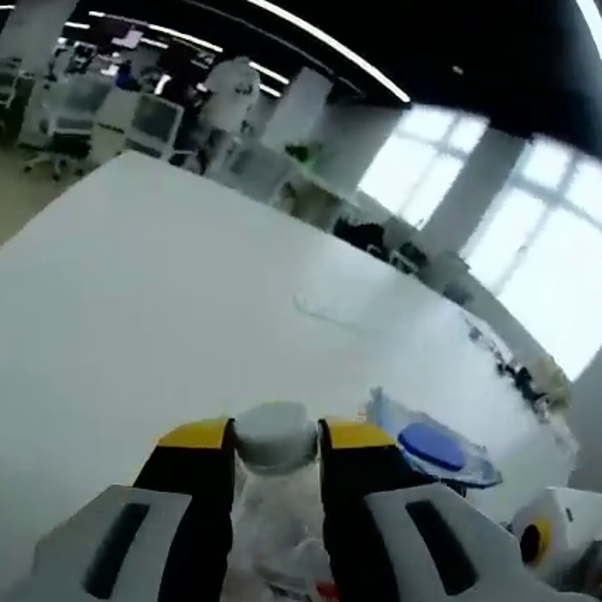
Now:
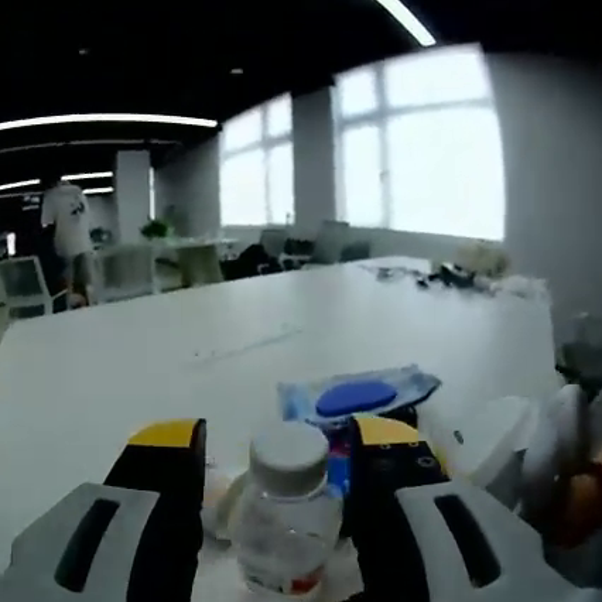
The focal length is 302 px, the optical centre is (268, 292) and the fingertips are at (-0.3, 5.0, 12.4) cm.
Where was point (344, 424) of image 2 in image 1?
[417, 469]
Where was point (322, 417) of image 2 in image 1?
[404, 449]
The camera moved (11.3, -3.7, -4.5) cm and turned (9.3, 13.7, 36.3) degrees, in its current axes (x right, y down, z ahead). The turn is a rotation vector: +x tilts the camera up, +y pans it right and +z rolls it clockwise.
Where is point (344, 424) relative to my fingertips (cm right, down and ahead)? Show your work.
In image 1: (417, 469)
Lens distortion: too large to triangulate
Estimated depth ~ 32.6 cm
Right of the camera ~ 9.0 cm
Down from the camera ~ 15.7 cm
From the fingertips = (right, down, depth) - fingertips = (9.0, 15.7, 32.6) - (-0.3, 5.0, 12.4) = (9.3, 10.7, 20.2) cm
Between the fingers? no
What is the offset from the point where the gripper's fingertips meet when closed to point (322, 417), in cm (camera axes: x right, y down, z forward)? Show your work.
In image 1: (404, 449)
Lens distortion: too large to triangulate
Estimated depth ~ 35.7 cm
Right of the camera ~ 7.0 cm
Down from the camera ~ 16.0 cm
From the fingertips = (right, down, depth) - fingertips = (7.0, 16.0, 35.7) - (-0.3, 5.0, 12.4) = (7.3, 11.0, 23.3) cm
Between the fingers? no
